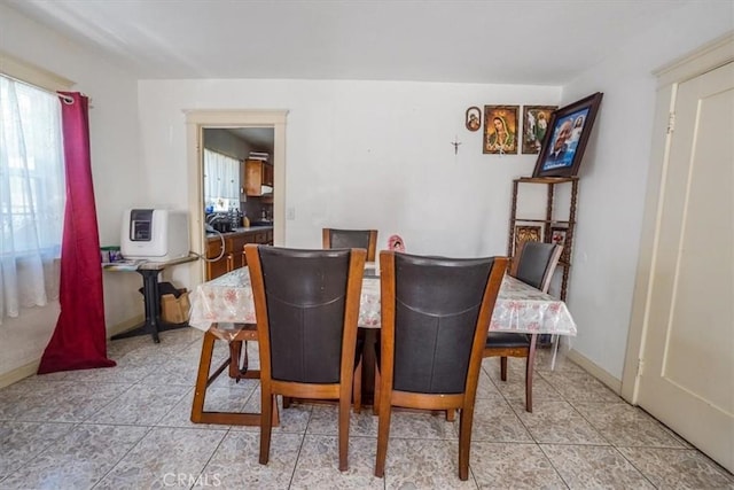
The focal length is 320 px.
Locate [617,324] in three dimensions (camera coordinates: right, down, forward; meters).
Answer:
(1.64, 0.52, 2.11)

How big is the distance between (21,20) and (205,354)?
232 centimetres

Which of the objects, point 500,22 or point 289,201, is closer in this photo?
point 500,22

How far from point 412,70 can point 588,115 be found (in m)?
1.36

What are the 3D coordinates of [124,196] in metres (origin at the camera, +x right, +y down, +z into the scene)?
(-2.13, -0.42, 2.84)

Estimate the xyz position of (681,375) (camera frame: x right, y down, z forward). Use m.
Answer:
(1.60, 0.67, 1.65)

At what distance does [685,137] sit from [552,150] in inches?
42.3

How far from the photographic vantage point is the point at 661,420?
1.74 metres

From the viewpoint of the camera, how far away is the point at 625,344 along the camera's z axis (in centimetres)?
203

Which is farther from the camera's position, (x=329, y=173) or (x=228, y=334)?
(x=329, y=173)

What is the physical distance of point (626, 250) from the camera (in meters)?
2.06

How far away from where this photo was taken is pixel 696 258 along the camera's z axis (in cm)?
158

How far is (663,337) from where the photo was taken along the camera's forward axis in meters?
1.75

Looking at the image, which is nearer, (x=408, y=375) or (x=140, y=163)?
(x=408, y=375)

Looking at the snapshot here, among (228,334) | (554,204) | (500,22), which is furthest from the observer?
(554,204)

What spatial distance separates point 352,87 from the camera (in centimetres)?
289

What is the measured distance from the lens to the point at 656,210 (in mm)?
1804

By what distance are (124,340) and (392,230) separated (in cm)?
247

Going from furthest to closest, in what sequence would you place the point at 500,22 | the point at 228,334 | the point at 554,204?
the point at 554,204 → the point at 500,22 → the point at 228,334

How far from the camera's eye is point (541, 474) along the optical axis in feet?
4.52

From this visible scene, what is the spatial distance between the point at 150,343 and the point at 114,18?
2290mm

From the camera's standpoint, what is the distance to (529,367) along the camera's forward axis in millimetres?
1793

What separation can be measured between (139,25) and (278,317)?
7.03 ft
